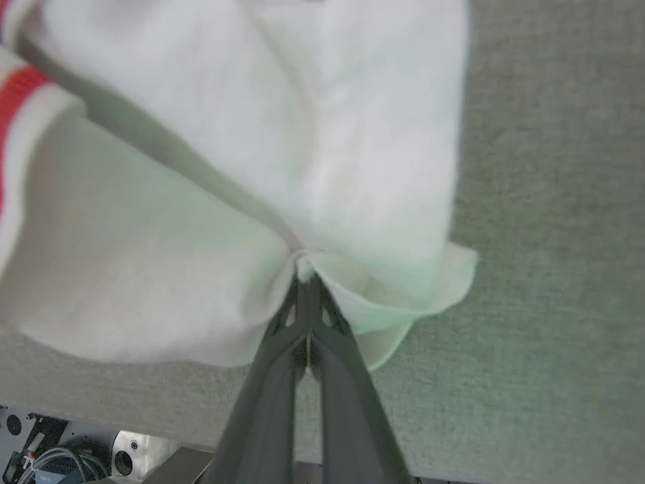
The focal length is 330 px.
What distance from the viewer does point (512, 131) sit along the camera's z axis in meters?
0.087

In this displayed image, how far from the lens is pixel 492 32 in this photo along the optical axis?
85 mm

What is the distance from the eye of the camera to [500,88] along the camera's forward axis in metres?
0.088

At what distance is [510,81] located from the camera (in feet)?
0.286

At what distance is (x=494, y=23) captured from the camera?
0.085m
